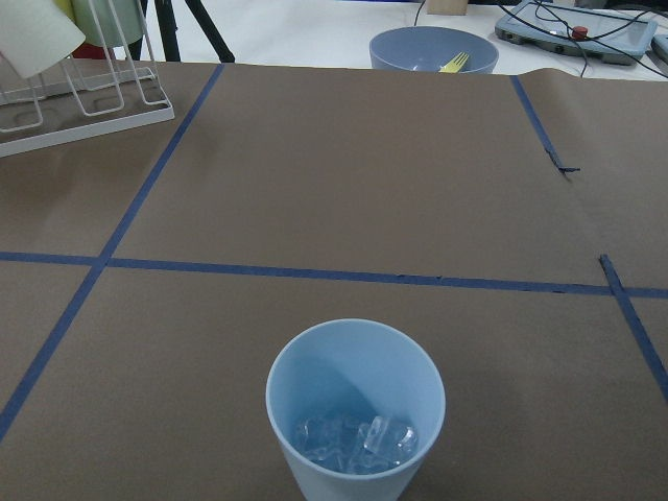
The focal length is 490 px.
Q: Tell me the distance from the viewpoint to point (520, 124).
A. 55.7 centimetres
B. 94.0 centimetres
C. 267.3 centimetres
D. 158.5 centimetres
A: A. 55.7 centimetres
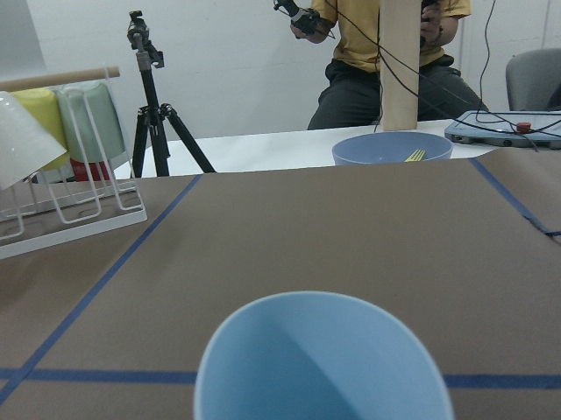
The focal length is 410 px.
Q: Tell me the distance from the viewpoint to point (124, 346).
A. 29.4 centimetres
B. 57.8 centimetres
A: A. 29.4 centimetres
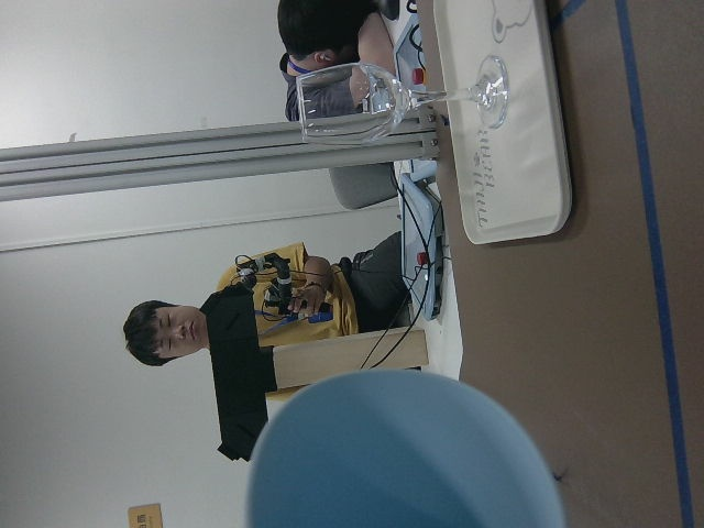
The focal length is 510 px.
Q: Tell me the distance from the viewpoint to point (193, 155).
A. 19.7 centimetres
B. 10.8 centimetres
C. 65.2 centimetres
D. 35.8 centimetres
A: C. 65.2 centimetres
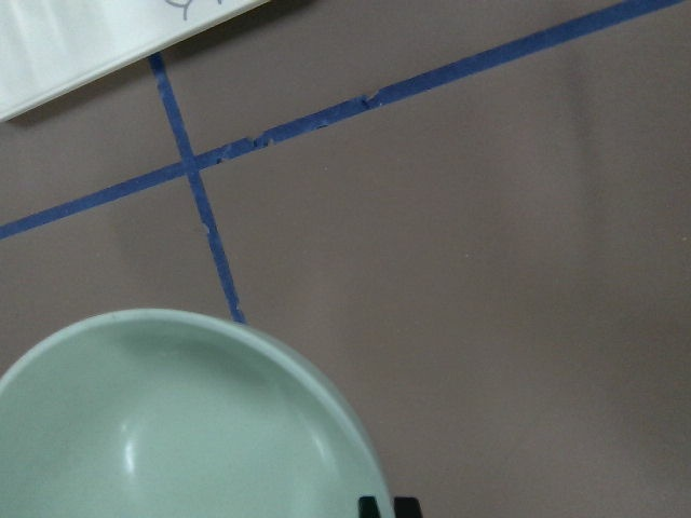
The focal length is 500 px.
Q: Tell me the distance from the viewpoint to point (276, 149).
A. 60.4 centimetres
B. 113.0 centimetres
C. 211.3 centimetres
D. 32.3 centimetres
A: D. 32.3 centimetres
